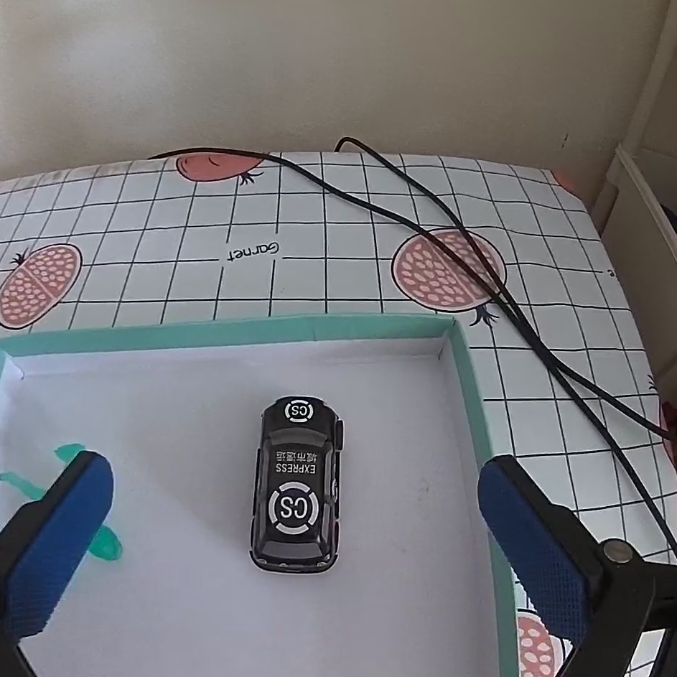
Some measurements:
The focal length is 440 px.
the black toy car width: 3.1 centimetres
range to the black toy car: 14.8 centimetres
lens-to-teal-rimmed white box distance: 19.4 centimetres
